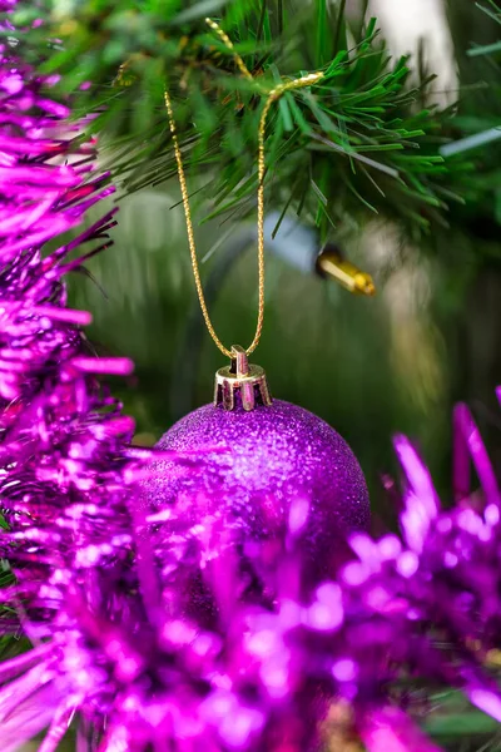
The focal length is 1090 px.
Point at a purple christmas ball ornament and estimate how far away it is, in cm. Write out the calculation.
Location: (268, 478)
Opposite edges: (158, 445), (368, 505)
Span in the image = sqrt((368 - 158)^2 + (505 - 445)^2) = 218 px
Actual span: about 4.8 cm
Depth = focal length * actual span / span in the image = 1090 * 4.8 / 218 = 24.0 cm
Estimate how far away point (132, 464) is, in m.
0.238
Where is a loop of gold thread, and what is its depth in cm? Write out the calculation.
Location: (262, 169)
Opposite edges: (222, 352), (229, 39)
Span in the image = sqrt((229 - 222)^2 + (352 - 39)^2) = 313 px
Actual span: about 6.3 cm
Depth = focal length * actual span / span in the image = 1090 * 6.3 / 313 = 21.9 cm
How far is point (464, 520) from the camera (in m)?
0.213
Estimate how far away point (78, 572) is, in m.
0.223
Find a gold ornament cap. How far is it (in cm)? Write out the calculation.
Location: (241, 384)
Opposite edges: (232, 347), (249, 410)
Span in the image = sqrt((249 - 232)^2 + (410 - 347)^2) = 65 px
Actual span: about 1.5 cm
Depth = focal length * actual span / span in the image = 1090 * 1.5 / 65 = 25.2 cm
